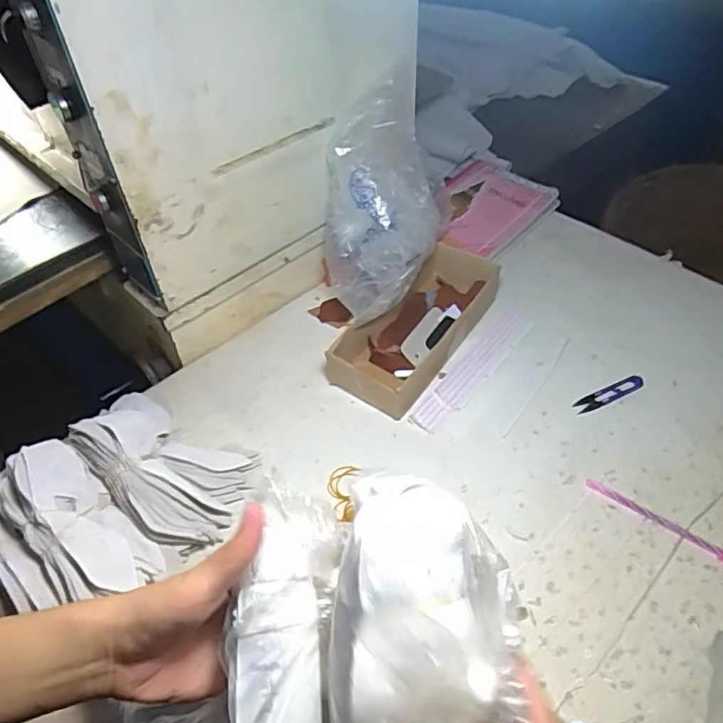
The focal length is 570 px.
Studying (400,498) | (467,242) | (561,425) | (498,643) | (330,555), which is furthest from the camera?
(467,242)

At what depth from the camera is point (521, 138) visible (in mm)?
1356

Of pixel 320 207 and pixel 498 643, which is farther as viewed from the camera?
pixel 320 207

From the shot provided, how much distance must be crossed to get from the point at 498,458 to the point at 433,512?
396 mm

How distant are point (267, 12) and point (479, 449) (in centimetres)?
55.4

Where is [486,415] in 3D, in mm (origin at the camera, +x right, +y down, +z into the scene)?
(157, 68, 718)

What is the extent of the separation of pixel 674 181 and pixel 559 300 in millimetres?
929

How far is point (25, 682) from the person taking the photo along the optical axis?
1.084ft

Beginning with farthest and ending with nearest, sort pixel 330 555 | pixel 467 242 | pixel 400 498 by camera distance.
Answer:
pixel 467 242 > pixel 330 555 > pixel 400 498

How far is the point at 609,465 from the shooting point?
0.67 m

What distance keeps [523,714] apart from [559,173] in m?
1.23

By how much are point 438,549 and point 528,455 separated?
0.42m

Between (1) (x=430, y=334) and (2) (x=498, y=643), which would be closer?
(2) (x=498, y=643)

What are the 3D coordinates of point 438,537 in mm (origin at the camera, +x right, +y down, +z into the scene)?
(40, 91, 296)

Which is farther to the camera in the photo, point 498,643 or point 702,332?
point 702,332

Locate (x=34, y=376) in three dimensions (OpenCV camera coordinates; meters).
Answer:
(-0.804, 0.036, 1.407)

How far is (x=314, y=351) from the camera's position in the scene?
81.1cm

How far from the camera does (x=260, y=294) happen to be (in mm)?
834

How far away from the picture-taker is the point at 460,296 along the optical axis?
0.84 meters

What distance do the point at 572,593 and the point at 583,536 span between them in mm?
65

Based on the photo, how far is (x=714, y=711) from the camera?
49.9cm

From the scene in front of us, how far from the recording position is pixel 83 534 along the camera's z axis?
0.51m

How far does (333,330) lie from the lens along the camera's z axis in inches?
33.30
